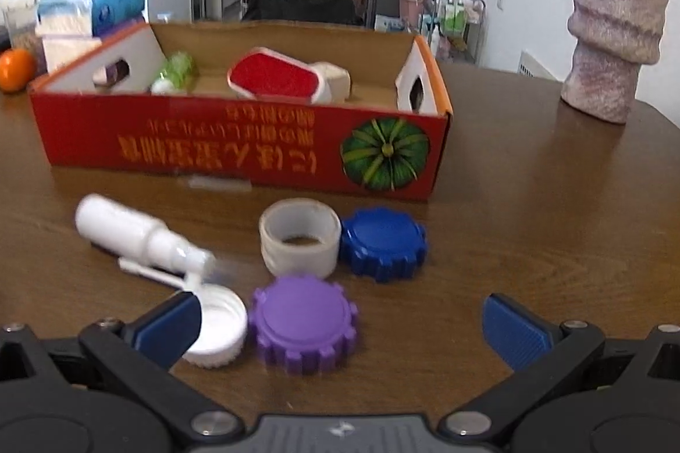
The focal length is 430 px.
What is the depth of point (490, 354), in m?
0.205
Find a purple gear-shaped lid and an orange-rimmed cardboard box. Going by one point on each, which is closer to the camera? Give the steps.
Purple gear-shaped lid: pixel (301, 321), depth ≈ 19.6 cm
Orange-rimmed cardboard box: pixel (378, 143), depth ≈ 28.4 cm
Comparison: 19.6 < 28.4
Closer: purple gear-shaped lid
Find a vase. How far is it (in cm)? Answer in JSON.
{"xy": [621, 1], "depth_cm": 41.0}
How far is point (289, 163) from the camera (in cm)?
29.8
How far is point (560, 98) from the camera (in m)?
0.554
